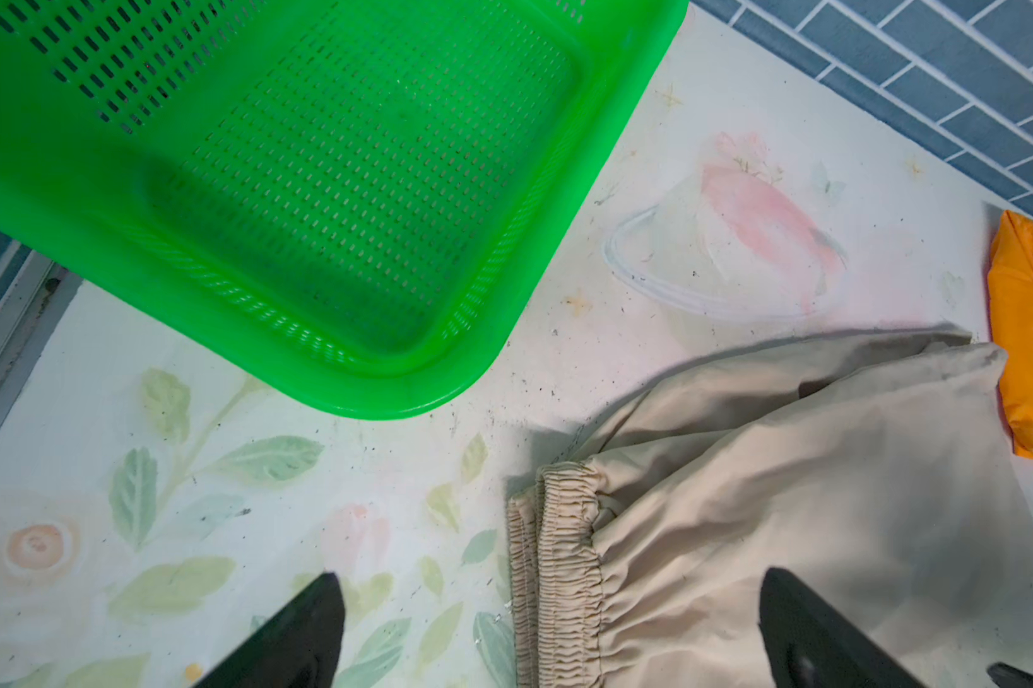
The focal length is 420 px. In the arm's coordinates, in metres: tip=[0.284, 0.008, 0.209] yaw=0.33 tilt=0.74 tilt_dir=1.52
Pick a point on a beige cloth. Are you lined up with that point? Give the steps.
Beige cloth: at (816, 458)
Spot straight below the gripper: (446, 491)
Error right in the image ~ 0.280 m
Error up in the image ~ 0.015 m
Image right, in the arm's axes = (cos(yaw), sin(yaw)) = (cos(0.33), sin(0.33)) = (0.946, 0.324)
Image up, in the arm's axes = (-sin(yaw), cos(yaw)) = (-0.324, 0.946)
Move = error right * image right + error up * image up = 0.280 * (0.946, 0.324) + 0.015 * (-0.324, 0.946) = (0.260, 0.105) m
Target = tip + move = (0.284, 0.008) + (0.260, 0.105) = (0.544, 0.113) m
Distance to move = sqrt(0.260**2 + 0.105**2) = 0.280 m
Lined up (within 0.02 m)? 0.280 >= 0.02, so no
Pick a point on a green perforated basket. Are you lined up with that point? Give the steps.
Green perforated basket: at (298, 129)
Spot straight below the gripper: (446, 491)
Error right in the image ~ -0.109 m
Error up in the image ~ 0.227 m
Image right, in the arm's axes = (cos(yaw), sin(yaw)) = (cos(0.33), sin(0.33)) = (0.946, 0.324)
Image up, in the arm's axes = (-sin(yaw), cos(yaw)) = (-0.324, 0.946)
Move = error right * image right + error up * image up = -0.109 * (0.946, 0.324) + 0.227 * (-0.324, 0.946) = (-0.177, 0.179) m
Target = tip + move = (0.284, 0.008) + (-0.177, 0.179) = (0.107, 0.187) m
Distance to move = sqrt((-0.177)**2 + 0.179**2) = 0.252 m
Lined up (within 0.02 m)? 0.252 >= 0.02, so no
